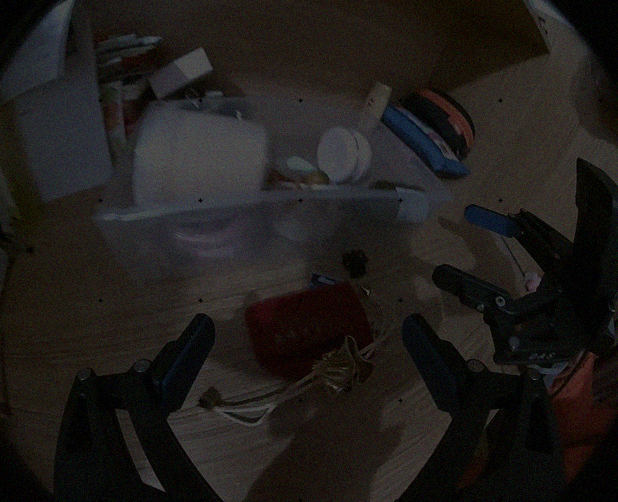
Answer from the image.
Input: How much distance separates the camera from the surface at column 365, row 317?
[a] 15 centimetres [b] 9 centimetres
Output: [a]
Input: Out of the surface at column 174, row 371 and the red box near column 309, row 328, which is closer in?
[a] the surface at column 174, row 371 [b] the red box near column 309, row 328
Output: [a]
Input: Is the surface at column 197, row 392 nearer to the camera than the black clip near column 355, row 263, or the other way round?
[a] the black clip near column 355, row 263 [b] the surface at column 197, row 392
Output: [b]
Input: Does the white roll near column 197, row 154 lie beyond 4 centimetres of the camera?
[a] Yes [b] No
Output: [a]
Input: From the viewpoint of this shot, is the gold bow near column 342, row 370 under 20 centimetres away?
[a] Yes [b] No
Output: [a]
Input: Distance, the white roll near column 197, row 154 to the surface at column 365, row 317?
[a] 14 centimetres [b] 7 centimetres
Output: [a]
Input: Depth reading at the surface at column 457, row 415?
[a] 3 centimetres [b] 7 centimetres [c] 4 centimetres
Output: [c]
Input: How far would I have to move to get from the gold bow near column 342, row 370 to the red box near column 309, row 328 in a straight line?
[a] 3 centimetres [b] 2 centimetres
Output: [a]
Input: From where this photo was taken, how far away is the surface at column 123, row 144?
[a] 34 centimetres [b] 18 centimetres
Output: [b]
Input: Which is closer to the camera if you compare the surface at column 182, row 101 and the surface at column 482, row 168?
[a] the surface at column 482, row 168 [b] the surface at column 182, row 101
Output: [b]
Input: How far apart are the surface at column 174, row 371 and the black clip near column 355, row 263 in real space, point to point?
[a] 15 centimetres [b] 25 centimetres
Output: [a]
